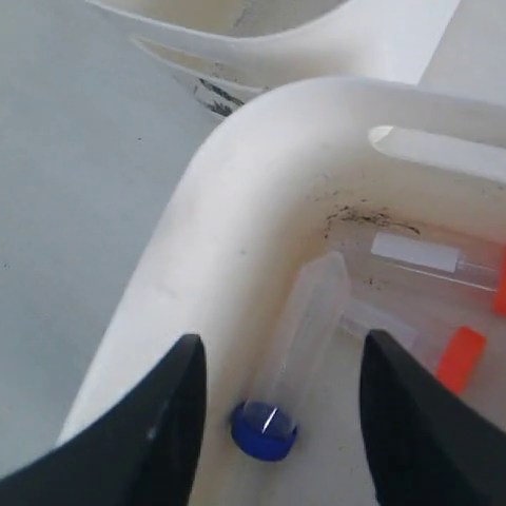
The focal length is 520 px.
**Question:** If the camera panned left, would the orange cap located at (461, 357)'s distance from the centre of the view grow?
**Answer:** Yes

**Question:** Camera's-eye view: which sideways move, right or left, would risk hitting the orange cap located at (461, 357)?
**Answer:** Right

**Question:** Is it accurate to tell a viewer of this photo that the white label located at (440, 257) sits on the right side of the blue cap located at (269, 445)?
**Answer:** Yes

